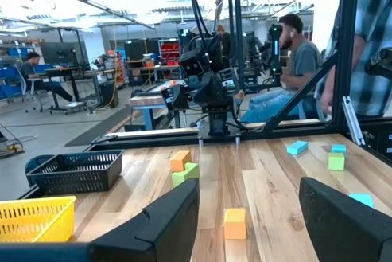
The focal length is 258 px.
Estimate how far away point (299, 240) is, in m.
0.354
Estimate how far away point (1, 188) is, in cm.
225.9
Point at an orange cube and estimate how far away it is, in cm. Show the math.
Position in the image: (235, 223)
Opposite edges: (235, 209), (235, 239)
Span in the image = 239 − 209 = 30 px
Actual span ≈ 4.2 cm
Distance = focal length × actual span ÷ span in the image = 258 × 4.2 ÷ 30 = 36.1 cm
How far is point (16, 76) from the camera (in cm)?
400.2
